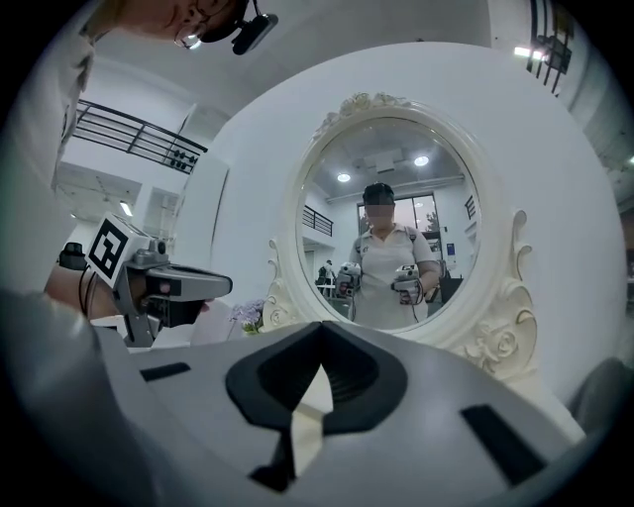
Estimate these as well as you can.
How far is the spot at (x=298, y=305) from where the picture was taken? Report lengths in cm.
35.0 cm
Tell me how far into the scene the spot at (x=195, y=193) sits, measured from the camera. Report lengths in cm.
79.2 cm
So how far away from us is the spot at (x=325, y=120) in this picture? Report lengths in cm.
39.9 cm
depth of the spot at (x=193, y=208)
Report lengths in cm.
79.1 cm
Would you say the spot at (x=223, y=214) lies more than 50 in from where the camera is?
no
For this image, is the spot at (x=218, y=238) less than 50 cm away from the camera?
no
